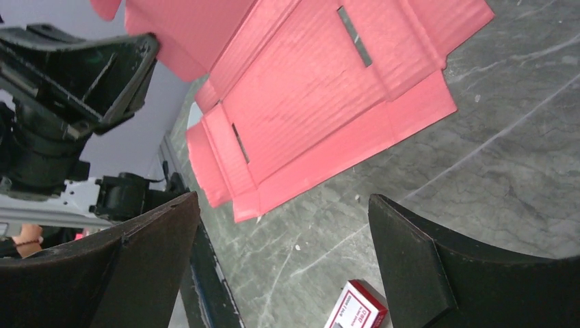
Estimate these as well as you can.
**Question:** Estimate how far the box near (359,311) sits to the left or right of the gripper tips.
**Answer:** Around 58 millimetres right.

